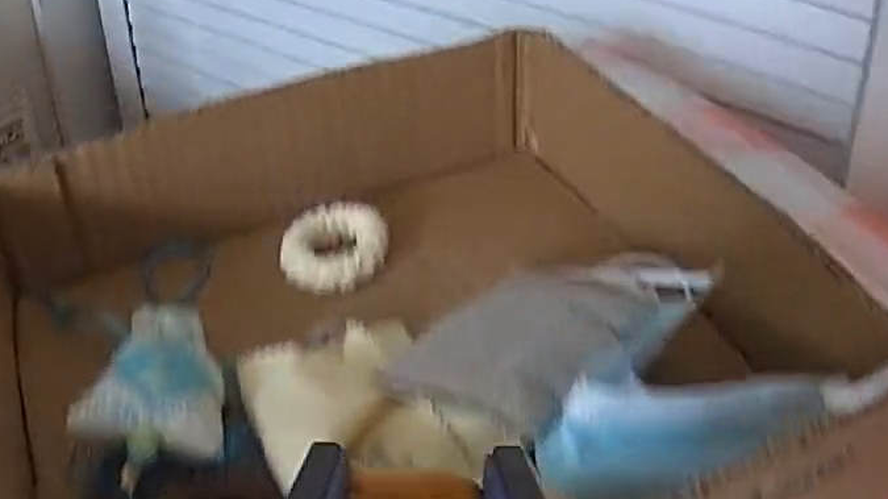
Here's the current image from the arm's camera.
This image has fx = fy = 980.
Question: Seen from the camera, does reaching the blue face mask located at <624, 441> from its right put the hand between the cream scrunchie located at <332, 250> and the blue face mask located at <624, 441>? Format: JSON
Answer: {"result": "no"}

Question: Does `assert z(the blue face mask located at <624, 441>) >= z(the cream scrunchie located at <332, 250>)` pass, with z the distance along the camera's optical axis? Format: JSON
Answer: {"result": "no"}

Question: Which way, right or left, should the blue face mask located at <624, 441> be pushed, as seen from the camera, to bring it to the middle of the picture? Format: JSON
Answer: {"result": "left"}

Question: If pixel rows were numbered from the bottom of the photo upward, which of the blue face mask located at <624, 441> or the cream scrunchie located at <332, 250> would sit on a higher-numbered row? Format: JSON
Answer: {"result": "the cream scrunchie"}

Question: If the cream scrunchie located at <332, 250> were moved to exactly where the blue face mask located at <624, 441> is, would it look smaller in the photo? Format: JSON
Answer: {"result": "no"}

